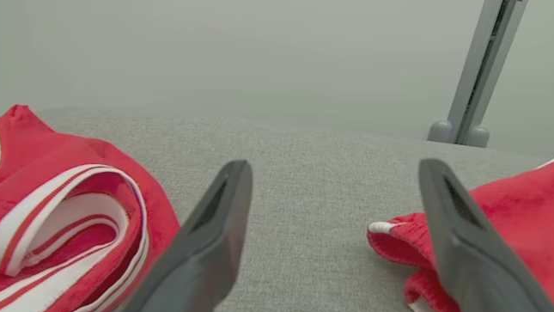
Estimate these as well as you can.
[request] Would you say the surface at 525,290 sits under 6 inches away from the camera? Return a boolean.
[reply] true
[request] Would you say the surface at 374,114 sits under 40 inches away from the camera? Return a boolean.
[reply] true
[request] Would you say the surface at 0,203 sits under 4 inches away from the camera? Return a boolean.
[reply] false
[request] Would you say the surface at 167,92 sits under 72 inches away from the camera? Return a boolean.
[reply] true
[request] Would you say the surface at 175,273 sits under 2 inches away from the camera? Return a boolean.
[reply] false
[request] Would you say the surface at 491,4 sits under 40 inches away from the camera? Return a boolean.
[reply] true
